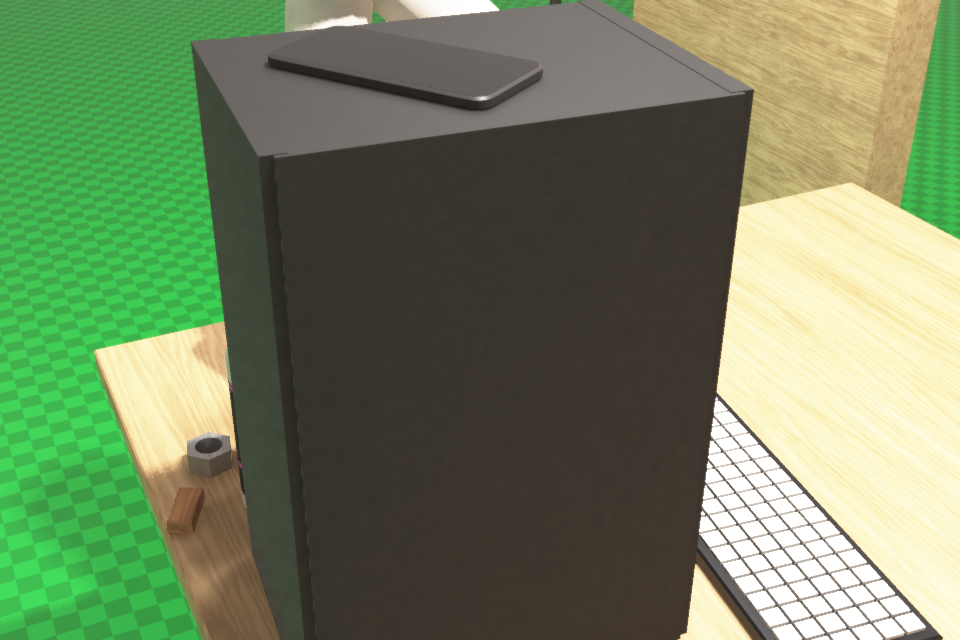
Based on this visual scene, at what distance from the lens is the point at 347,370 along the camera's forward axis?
0.685 m

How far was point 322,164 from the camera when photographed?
24.35 inches

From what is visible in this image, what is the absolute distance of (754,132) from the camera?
2.262m

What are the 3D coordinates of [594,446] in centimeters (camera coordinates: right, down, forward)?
(7.5, 8.3, 78.3)

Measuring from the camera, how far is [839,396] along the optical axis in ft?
3.937

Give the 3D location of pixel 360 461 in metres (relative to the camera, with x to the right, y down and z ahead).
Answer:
(-0.072, 0.085, 0.719)

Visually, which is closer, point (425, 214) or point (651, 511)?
point (425, 214)

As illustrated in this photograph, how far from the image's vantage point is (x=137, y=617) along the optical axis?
1.775 metres

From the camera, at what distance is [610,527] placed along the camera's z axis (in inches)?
32.49

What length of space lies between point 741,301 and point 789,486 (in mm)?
364

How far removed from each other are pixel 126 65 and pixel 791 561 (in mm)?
3520

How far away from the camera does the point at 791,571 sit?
37.48 inches

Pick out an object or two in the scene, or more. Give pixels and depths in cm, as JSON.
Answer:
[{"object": "nut", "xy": [209, 454], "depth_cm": 107.8}, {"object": "phone", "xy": [408, 67], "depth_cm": 70.7}]

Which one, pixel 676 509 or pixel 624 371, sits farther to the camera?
pixel 676 509

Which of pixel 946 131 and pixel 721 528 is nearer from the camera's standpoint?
pixel 721 528

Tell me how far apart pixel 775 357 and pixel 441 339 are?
2.158 feet

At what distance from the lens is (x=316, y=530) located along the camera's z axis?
73.2cm

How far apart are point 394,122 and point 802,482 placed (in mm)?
601
